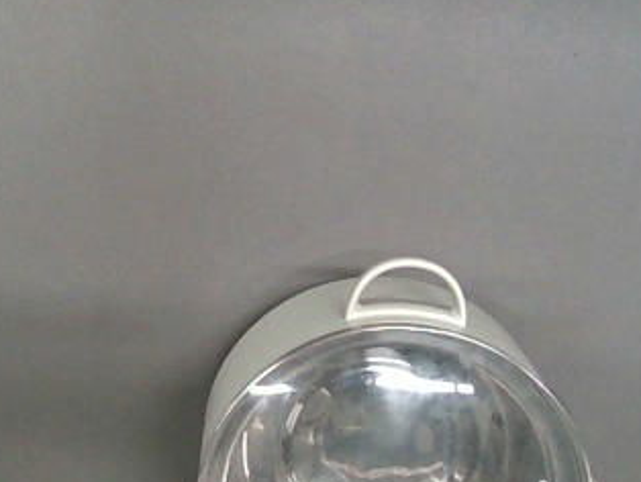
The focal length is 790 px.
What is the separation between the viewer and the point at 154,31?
1.808 ft

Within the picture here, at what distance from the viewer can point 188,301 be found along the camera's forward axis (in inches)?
23.08

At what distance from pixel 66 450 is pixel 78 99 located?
27.1 cm

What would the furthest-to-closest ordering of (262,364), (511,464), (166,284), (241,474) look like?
(166,284)
(511,464)
(241,474)
(262,364)

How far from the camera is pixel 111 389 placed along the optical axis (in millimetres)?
594

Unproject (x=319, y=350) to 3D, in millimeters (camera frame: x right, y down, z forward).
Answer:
(-1, 65, 471)

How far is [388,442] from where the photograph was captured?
23.11 inches

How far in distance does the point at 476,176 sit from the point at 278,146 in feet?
0.476

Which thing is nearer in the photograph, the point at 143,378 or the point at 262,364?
the point at 262,364

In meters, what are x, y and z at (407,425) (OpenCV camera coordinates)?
(0.063, 0.136, 0.585)

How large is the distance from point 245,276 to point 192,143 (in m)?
0.105

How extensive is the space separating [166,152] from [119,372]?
17.2 centimetres

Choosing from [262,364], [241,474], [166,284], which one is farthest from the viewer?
[166,284]

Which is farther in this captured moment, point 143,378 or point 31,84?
point 143,378

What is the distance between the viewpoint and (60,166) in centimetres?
56.2

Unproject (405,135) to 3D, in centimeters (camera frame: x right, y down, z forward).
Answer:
(6.0, -7.5, 57.6)

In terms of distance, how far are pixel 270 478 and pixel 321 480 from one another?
4.9 cm

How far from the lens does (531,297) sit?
1.979 feet

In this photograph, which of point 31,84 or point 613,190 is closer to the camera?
point 31,84

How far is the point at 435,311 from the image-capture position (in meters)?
0.485

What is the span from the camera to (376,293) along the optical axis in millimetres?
511

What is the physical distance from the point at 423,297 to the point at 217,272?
6.34 inches

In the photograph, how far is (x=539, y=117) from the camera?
22.85 inches
